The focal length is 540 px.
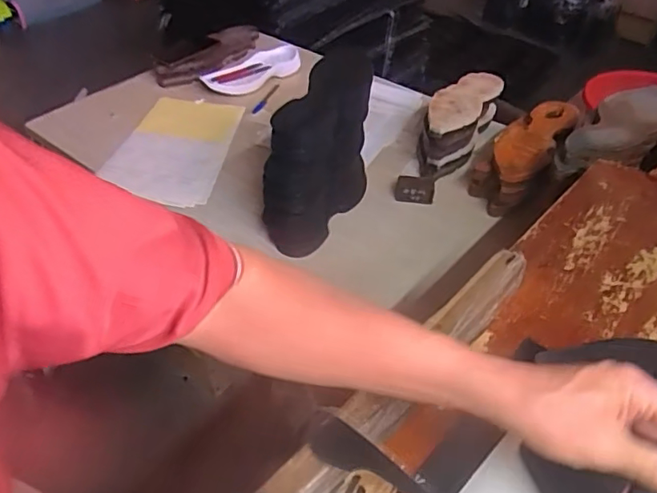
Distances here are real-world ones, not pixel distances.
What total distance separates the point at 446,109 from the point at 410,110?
0.754ft

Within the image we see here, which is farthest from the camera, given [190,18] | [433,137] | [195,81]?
[190,18]

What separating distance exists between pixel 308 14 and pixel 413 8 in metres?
0.596

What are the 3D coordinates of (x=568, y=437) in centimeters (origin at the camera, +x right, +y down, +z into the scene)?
(15.1, 12.0, 34.0)

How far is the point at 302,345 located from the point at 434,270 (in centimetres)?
53.3

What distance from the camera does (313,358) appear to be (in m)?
0.384

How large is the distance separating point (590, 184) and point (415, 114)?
0.561m

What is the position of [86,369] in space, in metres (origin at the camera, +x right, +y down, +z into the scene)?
(-0.688, 0.349, 1.539)

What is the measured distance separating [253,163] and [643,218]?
703 millimetres

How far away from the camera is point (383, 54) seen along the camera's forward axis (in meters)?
2.055

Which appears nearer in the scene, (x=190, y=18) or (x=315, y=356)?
(x=315, y=356)

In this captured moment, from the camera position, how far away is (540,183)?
37.72 inches

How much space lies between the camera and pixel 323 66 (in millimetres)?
910

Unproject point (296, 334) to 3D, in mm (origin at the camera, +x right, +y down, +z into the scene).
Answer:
(-23, 62, 382)

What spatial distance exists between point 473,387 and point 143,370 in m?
1.362

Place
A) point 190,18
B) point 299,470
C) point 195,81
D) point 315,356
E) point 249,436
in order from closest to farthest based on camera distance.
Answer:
point 315,356, point 299,470, point 195,81, point 249,436, point 190,18

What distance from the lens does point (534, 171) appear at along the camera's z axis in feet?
3.117

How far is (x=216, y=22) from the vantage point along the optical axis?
1.808m

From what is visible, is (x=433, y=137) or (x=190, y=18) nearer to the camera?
(x=433, y=137)

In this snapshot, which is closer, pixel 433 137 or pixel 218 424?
pixel 433 137

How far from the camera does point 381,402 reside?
1.542ft

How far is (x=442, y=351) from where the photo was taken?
0.371m

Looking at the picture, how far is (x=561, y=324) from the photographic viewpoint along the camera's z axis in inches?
22.03
